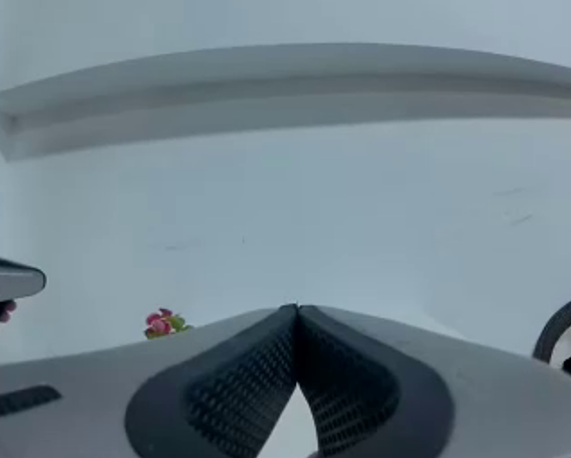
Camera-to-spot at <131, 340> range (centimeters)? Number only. 69.3
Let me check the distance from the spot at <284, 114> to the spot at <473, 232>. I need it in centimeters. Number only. 68.9
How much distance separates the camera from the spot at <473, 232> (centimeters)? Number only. 76.4
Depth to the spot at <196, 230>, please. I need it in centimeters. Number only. 69.1
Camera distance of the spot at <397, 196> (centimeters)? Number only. 73.5
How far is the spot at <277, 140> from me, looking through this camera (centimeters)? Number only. 69.8
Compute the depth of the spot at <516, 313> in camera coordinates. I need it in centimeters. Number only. 79.8
